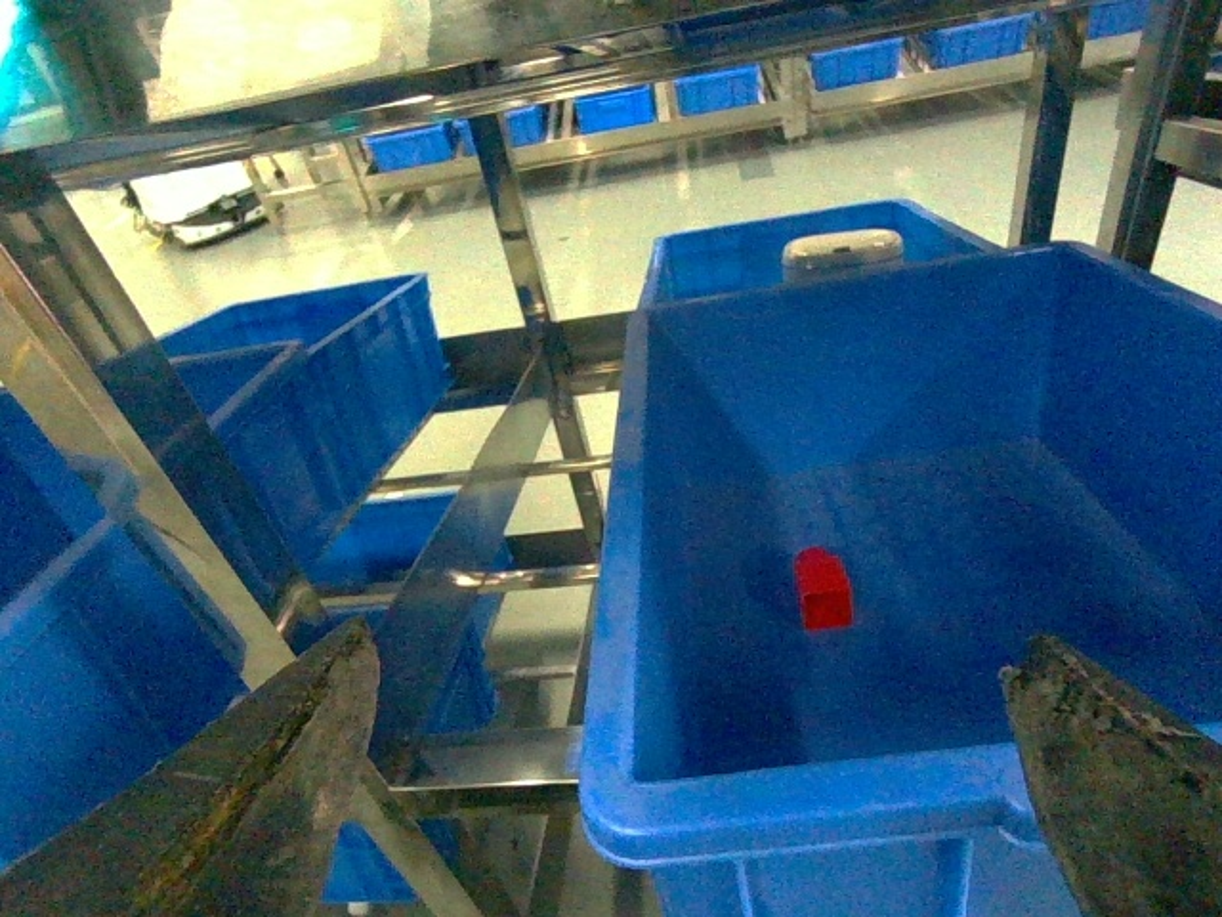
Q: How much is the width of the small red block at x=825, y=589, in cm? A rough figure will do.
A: approximately 4 centimetres
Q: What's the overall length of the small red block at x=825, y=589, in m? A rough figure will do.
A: approximately 0.06 metres
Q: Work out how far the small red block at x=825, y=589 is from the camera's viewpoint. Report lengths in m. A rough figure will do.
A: approximately 0.50 metres
